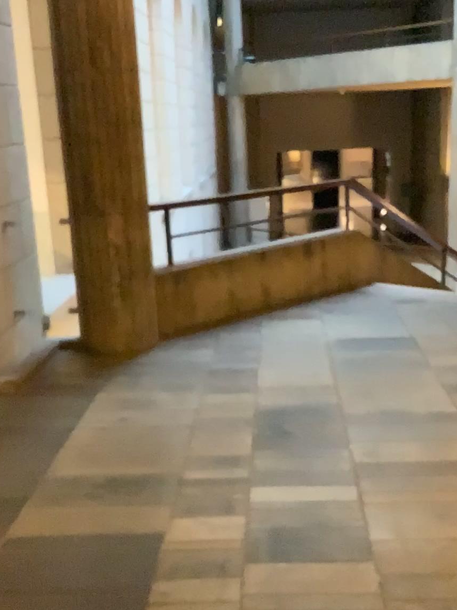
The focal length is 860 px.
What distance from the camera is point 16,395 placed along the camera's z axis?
4.84 metres

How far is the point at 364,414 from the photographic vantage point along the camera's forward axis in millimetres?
4334

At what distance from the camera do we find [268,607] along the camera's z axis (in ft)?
8.74

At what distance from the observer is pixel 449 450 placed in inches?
151

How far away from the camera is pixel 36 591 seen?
282cm

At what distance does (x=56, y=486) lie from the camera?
365 centimetres

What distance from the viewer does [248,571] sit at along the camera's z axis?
2.89 m

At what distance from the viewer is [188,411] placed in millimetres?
4496

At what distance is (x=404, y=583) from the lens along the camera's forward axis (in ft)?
9.06
